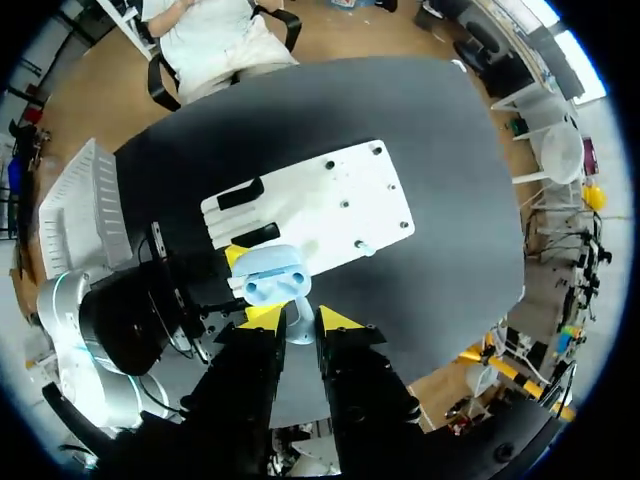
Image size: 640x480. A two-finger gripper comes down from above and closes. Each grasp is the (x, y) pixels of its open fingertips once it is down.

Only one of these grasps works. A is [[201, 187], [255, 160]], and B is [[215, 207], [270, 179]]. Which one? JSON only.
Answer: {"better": "B", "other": "misses"}

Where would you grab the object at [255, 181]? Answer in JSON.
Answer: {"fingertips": [[238, 183], [248, 210]]}

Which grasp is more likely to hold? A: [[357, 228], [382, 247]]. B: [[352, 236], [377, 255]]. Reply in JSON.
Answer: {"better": "B", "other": "slips"}

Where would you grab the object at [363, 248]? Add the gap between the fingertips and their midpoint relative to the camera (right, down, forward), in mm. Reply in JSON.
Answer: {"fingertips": [[356, 256], [371, 238]], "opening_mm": 34, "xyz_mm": [80, 20, 299]}

